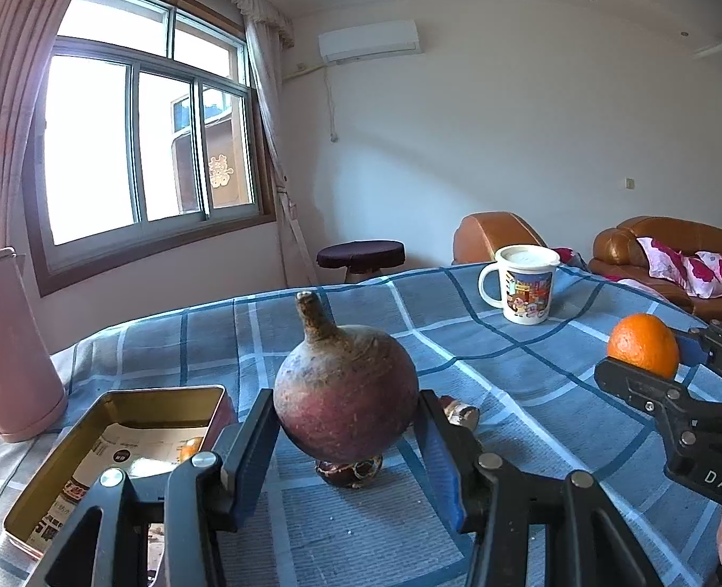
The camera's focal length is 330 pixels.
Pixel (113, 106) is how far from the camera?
roughly 101.4 cm

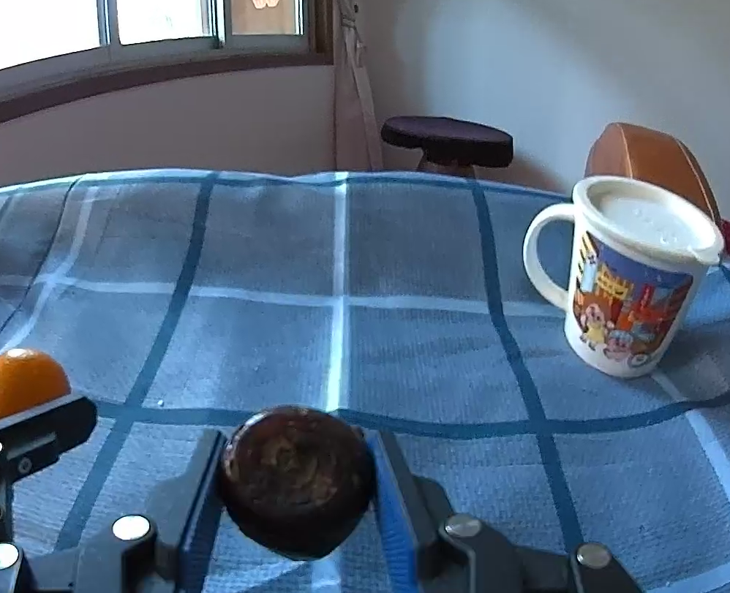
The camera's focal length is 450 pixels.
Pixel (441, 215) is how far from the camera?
roughly 31.7 cm

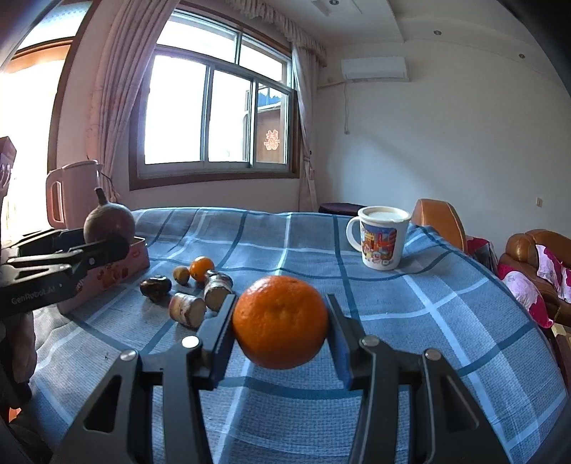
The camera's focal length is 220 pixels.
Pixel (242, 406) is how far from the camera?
roughly 12.2 cm

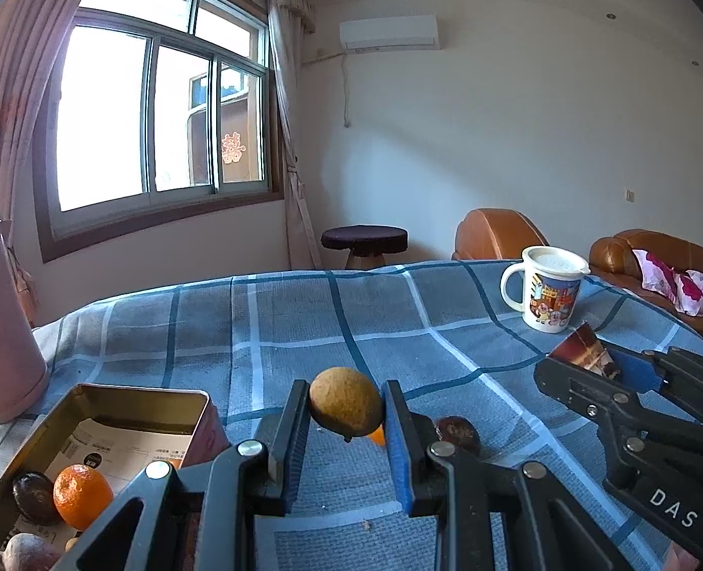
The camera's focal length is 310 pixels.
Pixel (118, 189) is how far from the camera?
roughly 105.3 cm

